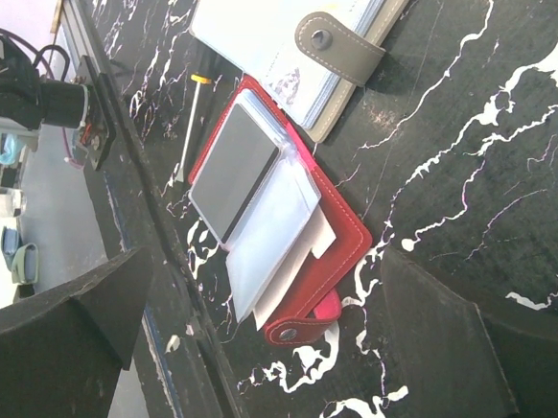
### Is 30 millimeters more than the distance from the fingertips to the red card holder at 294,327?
No.

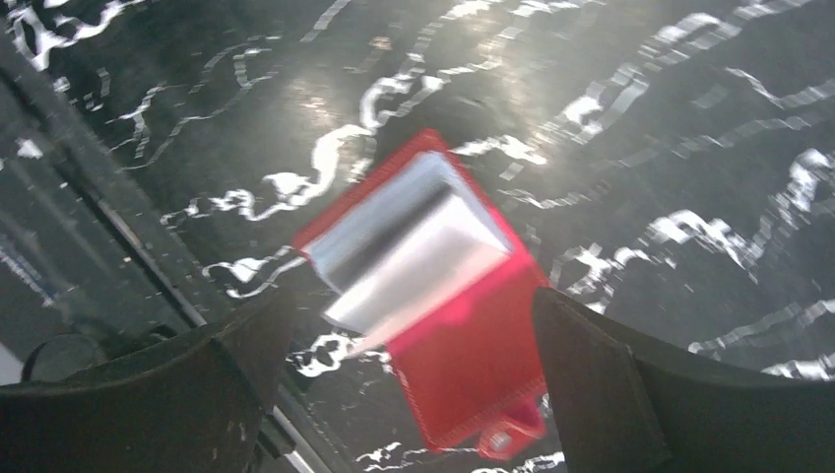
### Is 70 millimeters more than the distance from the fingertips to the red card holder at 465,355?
No.

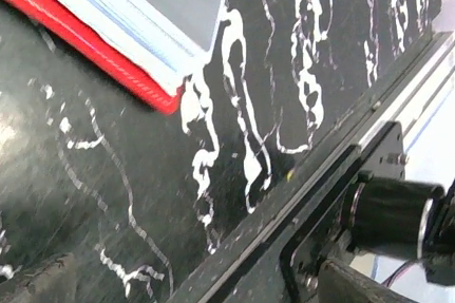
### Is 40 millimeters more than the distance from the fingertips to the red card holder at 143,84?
No.

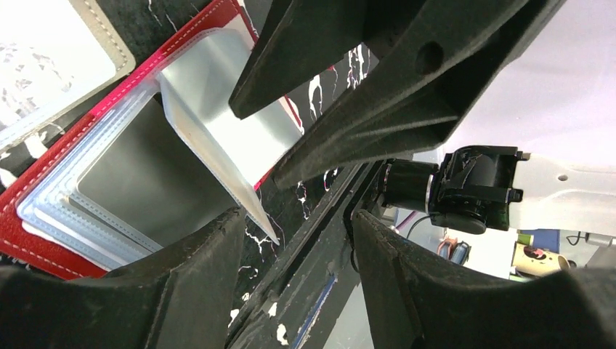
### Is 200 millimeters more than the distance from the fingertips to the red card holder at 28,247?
Yes.

